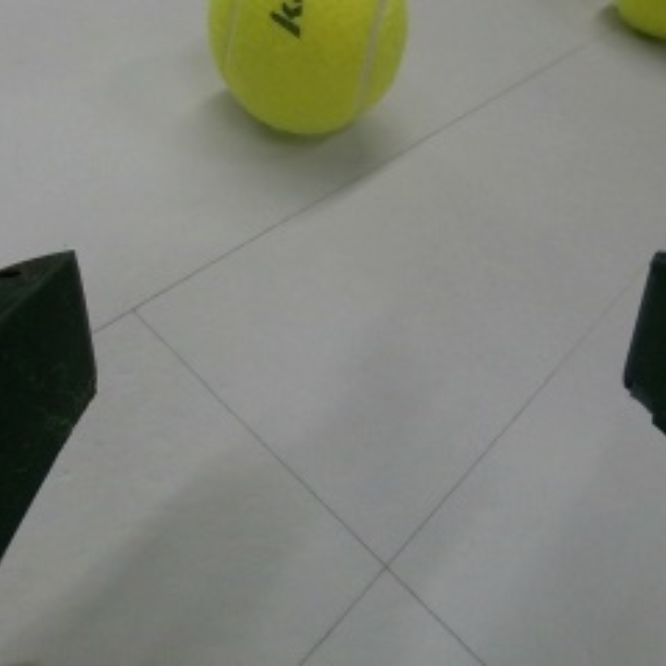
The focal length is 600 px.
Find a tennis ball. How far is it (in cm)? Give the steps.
Location: (306, 54)
Edge pixels: (220, 67), (398, 67)
Size in pixels = 398 - 220 = 178 px
Physical size ≈ 5.7 cm
Depth = focal length · physical size / size in pixels = 600 · 5.7 / 178 = 19.2 cm
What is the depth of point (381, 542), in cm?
13.3
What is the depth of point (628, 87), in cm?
28.5
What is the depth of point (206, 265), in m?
0.170
